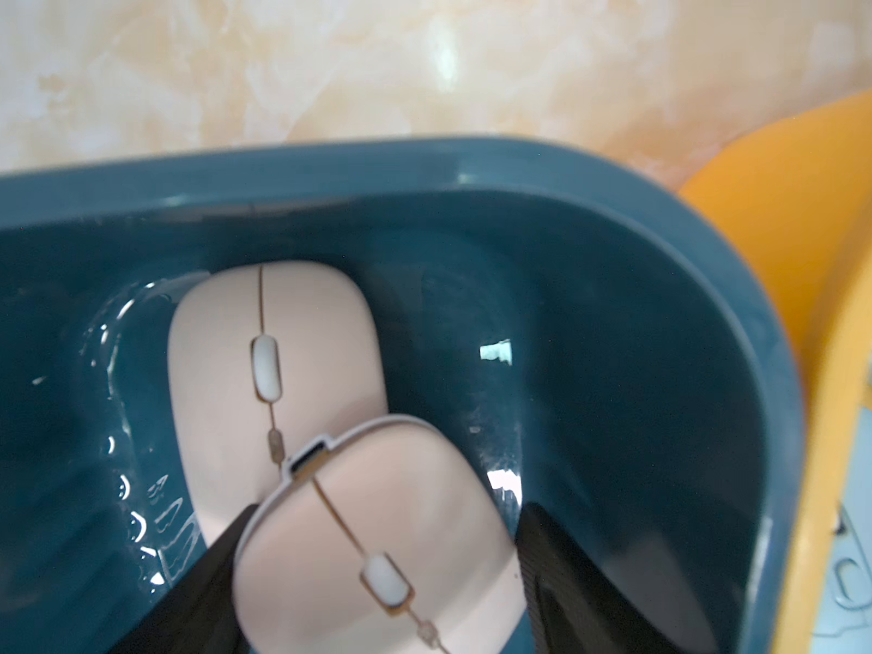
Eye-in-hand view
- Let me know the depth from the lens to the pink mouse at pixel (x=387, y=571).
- Approximately 3.0 inches.
